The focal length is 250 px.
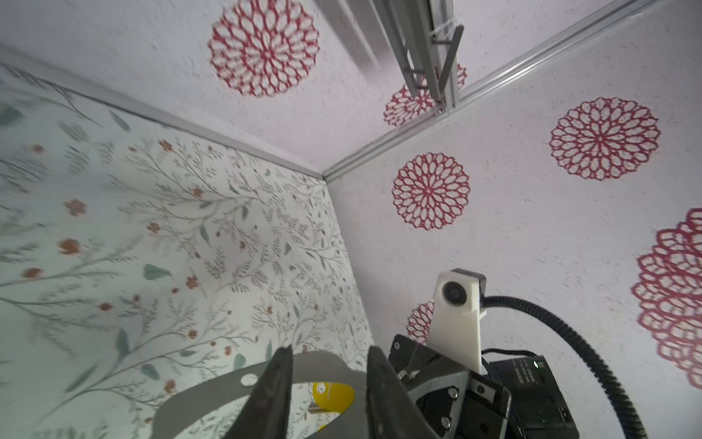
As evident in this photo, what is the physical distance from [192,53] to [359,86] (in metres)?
0.31

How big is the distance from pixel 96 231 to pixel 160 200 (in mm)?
84

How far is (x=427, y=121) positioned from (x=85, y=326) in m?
0.79

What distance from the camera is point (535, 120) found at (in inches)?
25.85

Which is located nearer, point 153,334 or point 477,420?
point 477,420

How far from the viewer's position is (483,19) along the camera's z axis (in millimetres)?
490

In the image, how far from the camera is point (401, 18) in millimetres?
278

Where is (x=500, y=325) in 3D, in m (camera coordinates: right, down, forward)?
(0.369, 0.250, 0.667)

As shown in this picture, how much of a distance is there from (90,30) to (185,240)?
255 mm

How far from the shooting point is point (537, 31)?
589 millimetres

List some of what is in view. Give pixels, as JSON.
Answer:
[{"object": "keyring", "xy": [324, 365]}, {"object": "yellow key", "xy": [335, 395]}]

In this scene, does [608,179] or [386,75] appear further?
[608,179]

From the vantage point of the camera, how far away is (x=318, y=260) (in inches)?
24.15

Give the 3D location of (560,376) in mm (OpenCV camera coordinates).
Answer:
(470, 332, 617)

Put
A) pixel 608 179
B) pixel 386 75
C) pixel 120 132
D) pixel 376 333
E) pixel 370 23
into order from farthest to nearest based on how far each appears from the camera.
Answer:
pixel 376 333 > pixel 608 179 > pixel 386 75 > pixel 370 23 > pixel 120 132

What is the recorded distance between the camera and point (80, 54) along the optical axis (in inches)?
10.81

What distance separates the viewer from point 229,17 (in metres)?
0.31

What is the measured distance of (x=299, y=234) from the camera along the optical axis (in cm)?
58.4
